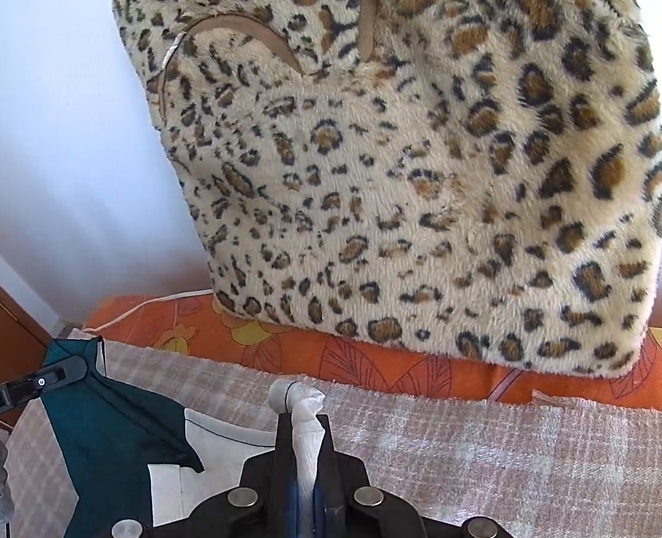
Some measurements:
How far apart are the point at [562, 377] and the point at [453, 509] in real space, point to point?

About 106 mm

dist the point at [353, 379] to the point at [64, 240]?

About 839 mm

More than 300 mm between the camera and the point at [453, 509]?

No

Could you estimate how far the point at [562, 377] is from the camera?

About 192 mm

